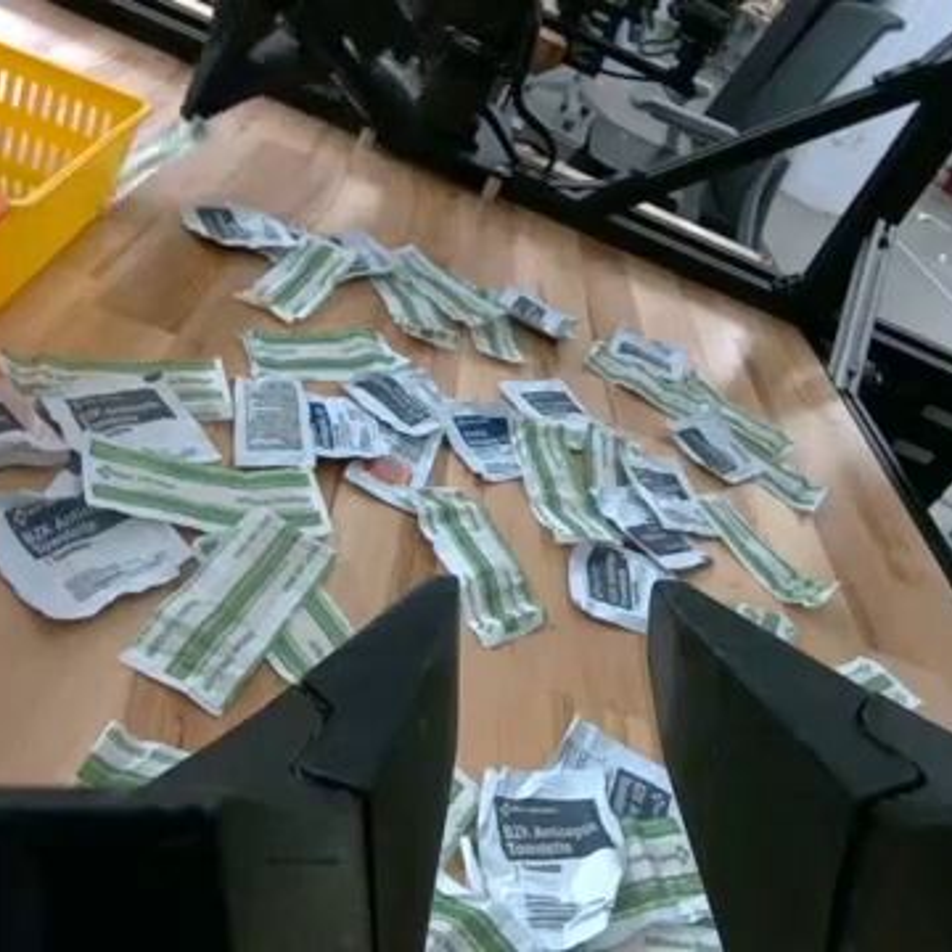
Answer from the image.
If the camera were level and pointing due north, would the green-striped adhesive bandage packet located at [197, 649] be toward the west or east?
West.
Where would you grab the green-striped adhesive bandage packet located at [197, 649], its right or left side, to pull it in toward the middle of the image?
Right.
